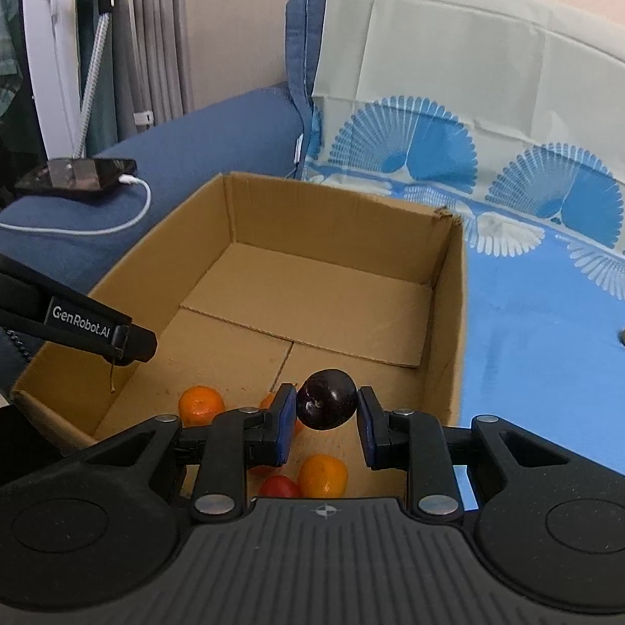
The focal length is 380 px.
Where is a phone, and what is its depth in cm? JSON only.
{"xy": [83, 179], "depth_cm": 33.0}
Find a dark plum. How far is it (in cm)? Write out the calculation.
Pixel: (326, 399)
Endpoints: (327, 369), (327, 429)
Span in the image = 429 − 369 = 60 px
Real span ≈ 2.3 cm
Depth = focal length × real span ÷ span in the image = 380 × 2.3 ÷ 60 = 14.6 cm
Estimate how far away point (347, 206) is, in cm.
41.4
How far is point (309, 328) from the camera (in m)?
0.394
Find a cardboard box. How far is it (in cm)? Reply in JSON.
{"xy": [267, 282], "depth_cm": 44.1}
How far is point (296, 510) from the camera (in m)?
0.057
